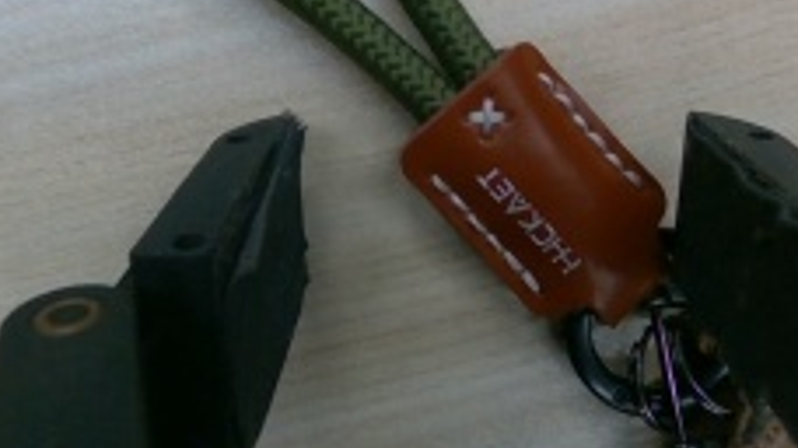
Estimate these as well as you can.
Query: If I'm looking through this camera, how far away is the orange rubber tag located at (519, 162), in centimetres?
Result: 10.0 centimetres.
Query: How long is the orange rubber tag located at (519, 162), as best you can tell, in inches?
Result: 1.5 inches.
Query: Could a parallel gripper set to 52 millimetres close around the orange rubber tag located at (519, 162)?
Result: Yes.
